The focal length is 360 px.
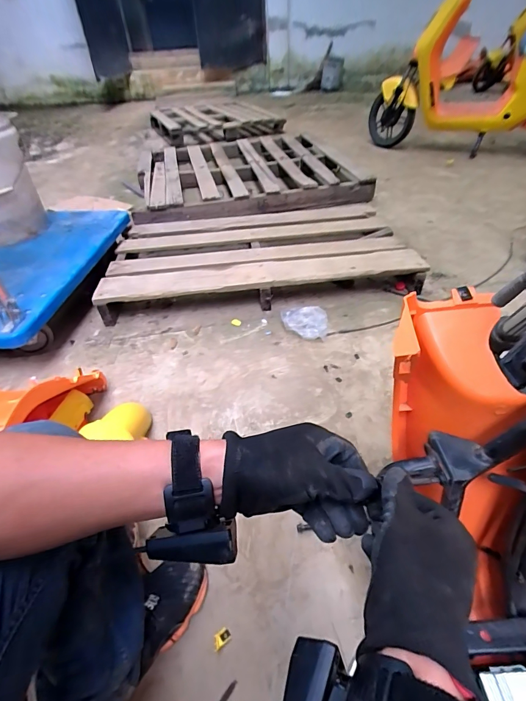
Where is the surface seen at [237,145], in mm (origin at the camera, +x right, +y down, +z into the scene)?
(-187, -1477, 2566)

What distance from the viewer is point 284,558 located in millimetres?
663

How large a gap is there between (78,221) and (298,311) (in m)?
1.011

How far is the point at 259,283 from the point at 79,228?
31.87 inches

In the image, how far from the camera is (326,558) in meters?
0.663

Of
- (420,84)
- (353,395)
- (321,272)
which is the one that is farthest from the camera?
(420,84)

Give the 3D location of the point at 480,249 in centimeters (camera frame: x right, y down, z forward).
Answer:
(100.3, -46.9, 164.5)

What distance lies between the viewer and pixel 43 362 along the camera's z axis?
1.118 m

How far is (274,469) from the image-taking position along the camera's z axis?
0.268m

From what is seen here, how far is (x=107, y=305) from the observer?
1.159 m

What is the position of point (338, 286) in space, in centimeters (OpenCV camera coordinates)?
(27.3, -23.3, 129.3)

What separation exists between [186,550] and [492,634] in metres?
0.367

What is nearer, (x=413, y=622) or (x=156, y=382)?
(x=413, y=622)

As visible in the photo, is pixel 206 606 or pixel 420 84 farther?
pixel 420 84

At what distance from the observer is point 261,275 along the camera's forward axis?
1.184 meters

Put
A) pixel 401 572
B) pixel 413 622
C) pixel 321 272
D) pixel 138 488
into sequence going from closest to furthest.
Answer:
pixel 413 622, pixel 401 572, pixel 138 488, pixel 321 272

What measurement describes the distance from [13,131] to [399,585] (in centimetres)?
174.9

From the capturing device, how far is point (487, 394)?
12.83 inches

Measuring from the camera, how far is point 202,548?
28.3 cm

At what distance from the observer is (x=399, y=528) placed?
0.788 feet

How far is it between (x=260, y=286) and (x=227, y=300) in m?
0.178

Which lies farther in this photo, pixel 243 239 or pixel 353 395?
pixel 243 239

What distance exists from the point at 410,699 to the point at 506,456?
0.715 ft
